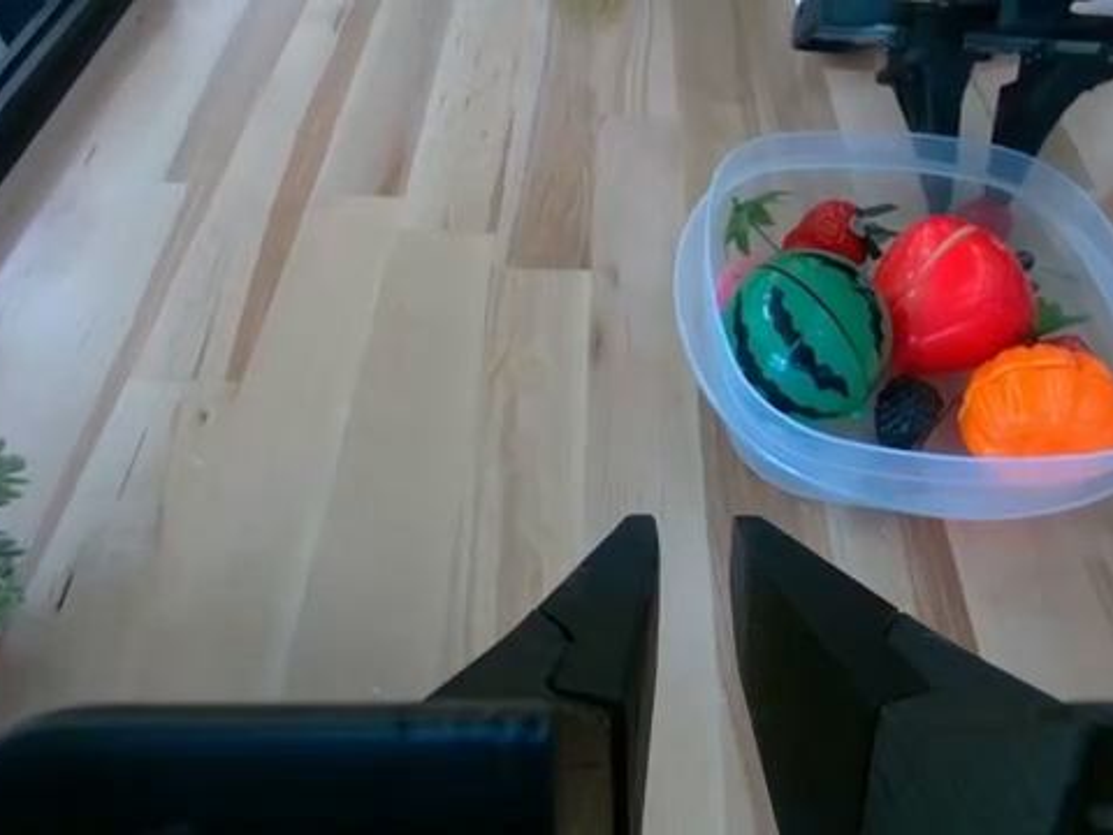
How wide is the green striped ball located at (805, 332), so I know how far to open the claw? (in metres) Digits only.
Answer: 0.05
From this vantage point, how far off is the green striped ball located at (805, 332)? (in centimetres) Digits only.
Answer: 24
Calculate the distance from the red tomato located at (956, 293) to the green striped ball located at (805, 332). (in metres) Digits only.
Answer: 0.06
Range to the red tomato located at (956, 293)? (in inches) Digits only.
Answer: 10
